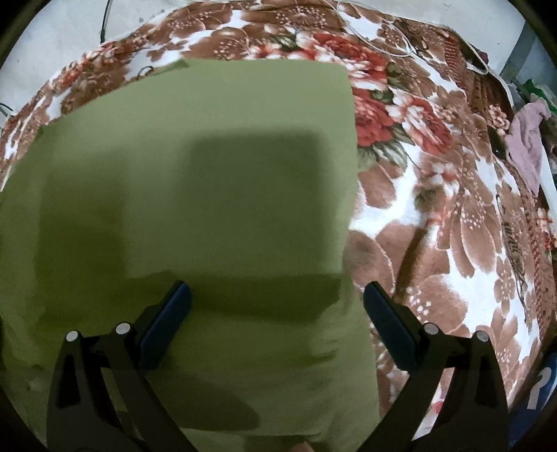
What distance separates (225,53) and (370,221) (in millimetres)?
342

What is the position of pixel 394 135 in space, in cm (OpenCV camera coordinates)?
(14.7, -11.4, 22.4)

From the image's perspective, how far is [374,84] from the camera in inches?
10.38

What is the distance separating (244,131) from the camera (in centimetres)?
13.4

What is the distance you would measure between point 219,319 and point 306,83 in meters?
0.186

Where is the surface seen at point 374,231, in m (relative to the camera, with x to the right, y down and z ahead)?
(0.085, 0.005, 0.177)

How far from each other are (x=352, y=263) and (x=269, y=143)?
113mm

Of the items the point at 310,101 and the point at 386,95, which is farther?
the point at 386,95

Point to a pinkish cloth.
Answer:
[527,146]

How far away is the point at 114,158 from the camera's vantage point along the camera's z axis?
122 millimetres

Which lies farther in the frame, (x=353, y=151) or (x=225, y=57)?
(x=225, y=57)

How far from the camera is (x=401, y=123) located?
9.22 inches

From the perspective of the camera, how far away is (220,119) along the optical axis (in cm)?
13.5

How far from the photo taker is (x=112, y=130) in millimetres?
127

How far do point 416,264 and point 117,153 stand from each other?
269 mm

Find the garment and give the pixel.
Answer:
[209,174]

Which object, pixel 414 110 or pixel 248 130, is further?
pixel 414 110

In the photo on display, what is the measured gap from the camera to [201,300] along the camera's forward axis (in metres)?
0.113

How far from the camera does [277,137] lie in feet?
0.444
